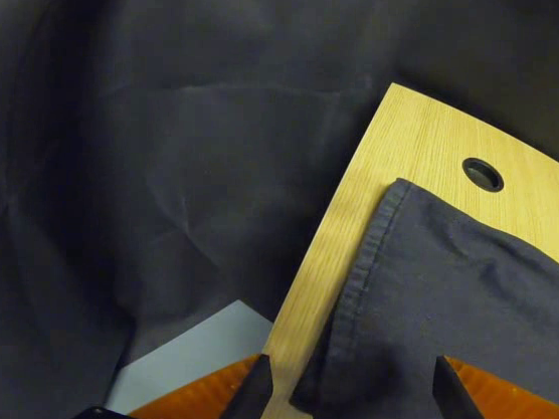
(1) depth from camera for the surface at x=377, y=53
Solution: About 15.4 in
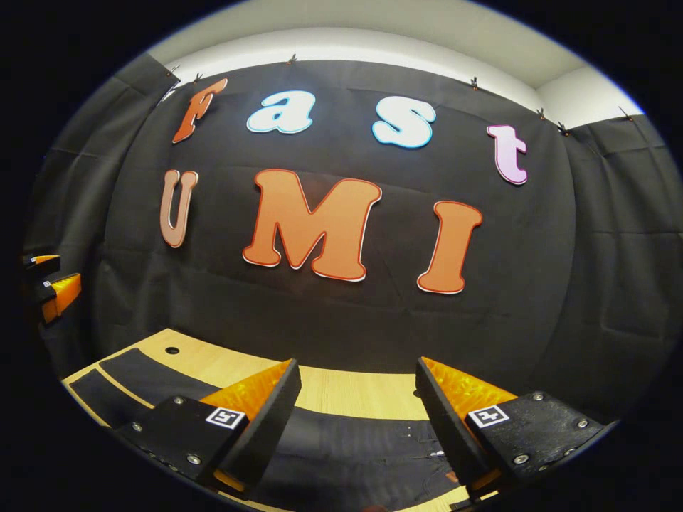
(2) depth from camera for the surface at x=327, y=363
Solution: About 26.4 in
